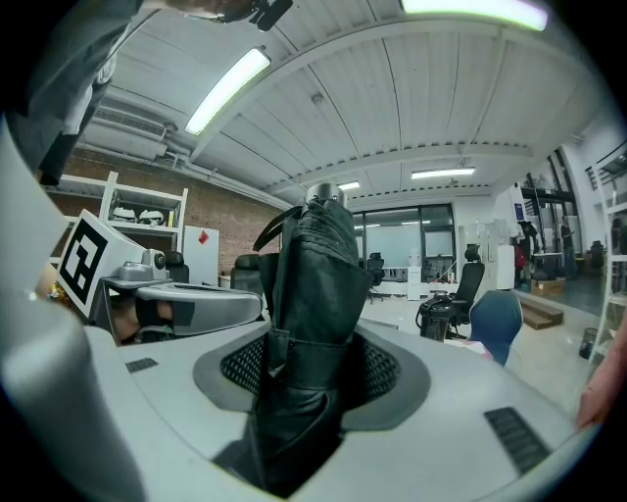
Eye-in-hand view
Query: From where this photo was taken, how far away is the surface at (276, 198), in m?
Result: 3.562 m
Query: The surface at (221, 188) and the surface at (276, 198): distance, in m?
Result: 1.319 m
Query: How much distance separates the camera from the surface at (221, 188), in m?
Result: 2.693 m
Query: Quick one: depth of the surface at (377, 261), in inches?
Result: 146.4 in
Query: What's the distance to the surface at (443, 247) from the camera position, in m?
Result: 3.431 m
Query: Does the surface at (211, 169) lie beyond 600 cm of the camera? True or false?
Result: false
